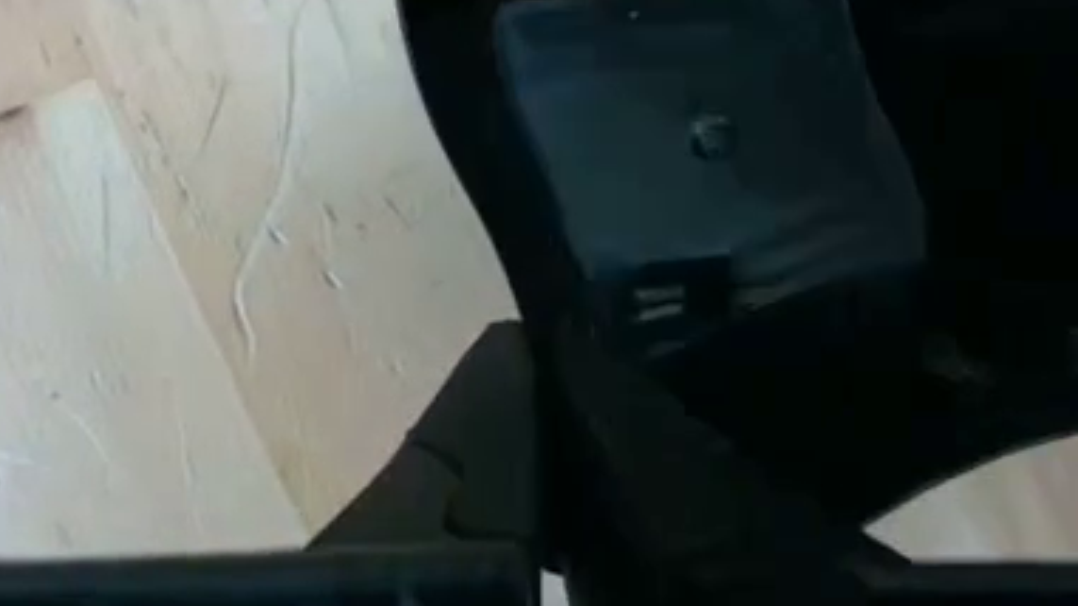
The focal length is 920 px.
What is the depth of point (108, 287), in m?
0.13
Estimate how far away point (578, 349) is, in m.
0.10
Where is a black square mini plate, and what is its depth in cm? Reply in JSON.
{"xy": [830, 60], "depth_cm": 13.2}
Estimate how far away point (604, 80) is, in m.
0.13
